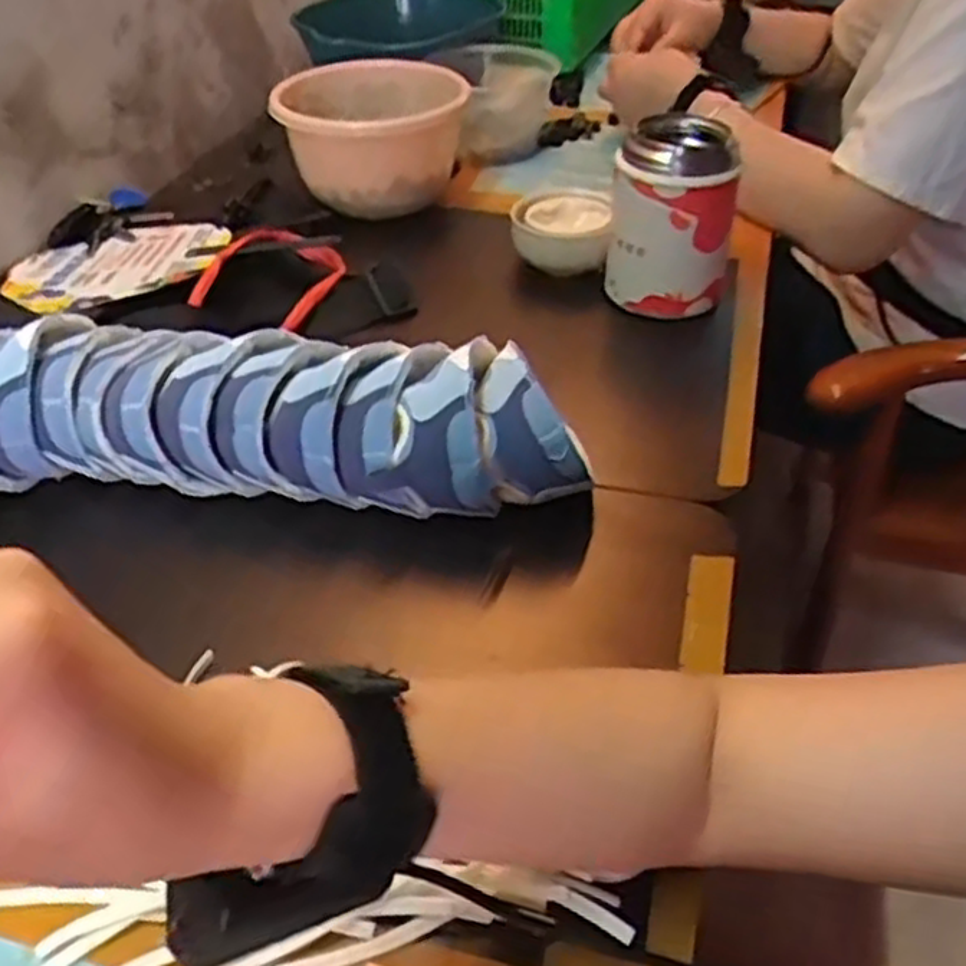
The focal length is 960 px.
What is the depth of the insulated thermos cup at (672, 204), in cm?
74.3
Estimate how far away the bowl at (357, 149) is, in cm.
91.2
